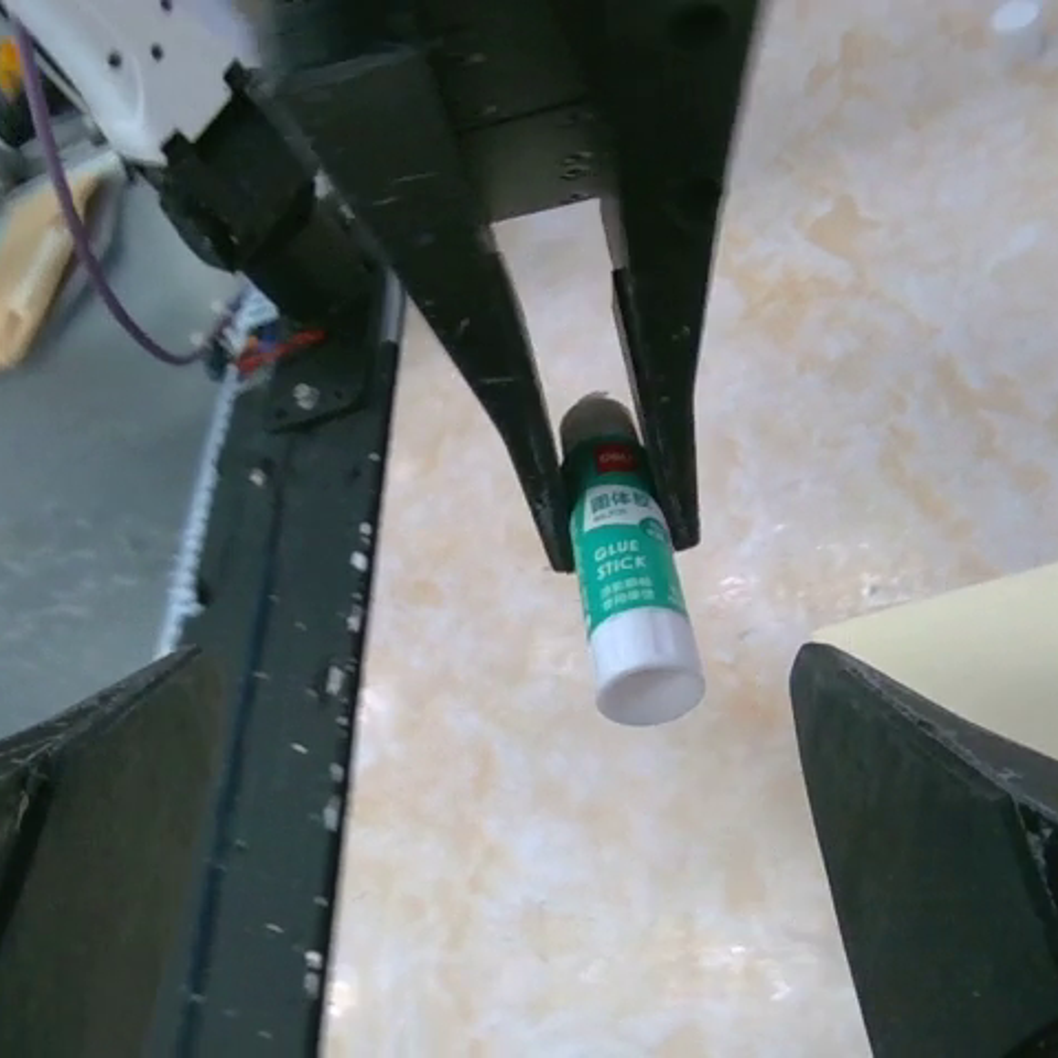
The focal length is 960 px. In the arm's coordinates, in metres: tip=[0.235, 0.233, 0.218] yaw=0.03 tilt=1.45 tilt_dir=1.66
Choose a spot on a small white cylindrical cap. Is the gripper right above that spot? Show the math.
Small white cylindrical cap: pixel (651, 682)
Spot straight below the gripper: (787, 914)
Offset right in the picture: about 0.016 m (measured in the arm's xy plane; from this camera angle, the point appears left of the landing spot)
Offset up in the picture: about 0.004 m
Picture right, in the arm's axes = (cos(yaw), sin(yaw)) = (cos(0.03), sin(0.03)) = (1.000, 0.030)
Picture up, in the arm's axes = (-sin(yaw), cos(yaw)) = (-0.030, 1.000)
Move = offset right * picture right + offset up * picture up = 0.016 * (1.000, 0.030) + 0.004 * (-0.030, 1.000) = (0.016, 0.004) m
Target = tip + move = (0.235, 0.233) + (0.016, 0.004) = (0.251, 0.237) m
Distance to move = sqrt(0.016^2 + 0.004^2) = 0.016 m
Lined up (within 0.02 m)? 0.016 < 0.02, so yes
